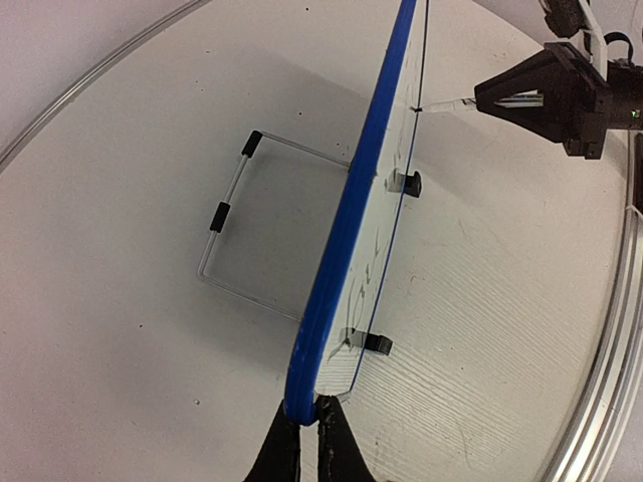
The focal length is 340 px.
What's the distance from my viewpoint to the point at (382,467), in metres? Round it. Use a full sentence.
The estimated depth of the point at (382,467) from the camera is 0.24 m.
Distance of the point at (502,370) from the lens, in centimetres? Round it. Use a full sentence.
The distance from the camera to the point at (502,370) is 28 cm.
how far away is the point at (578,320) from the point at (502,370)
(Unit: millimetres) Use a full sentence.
distance from the point at (502,370) to the point at (578,320) is roughly 124 mm
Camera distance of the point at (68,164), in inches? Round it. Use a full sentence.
The point at (68,164) appears at a camera distance of 12 in.
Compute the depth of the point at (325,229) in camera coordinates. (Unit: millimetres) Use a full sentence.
From where the picture was taken, the point at (325,229) is about 311 mm away.
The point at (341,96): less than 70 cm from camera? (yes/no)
Yes
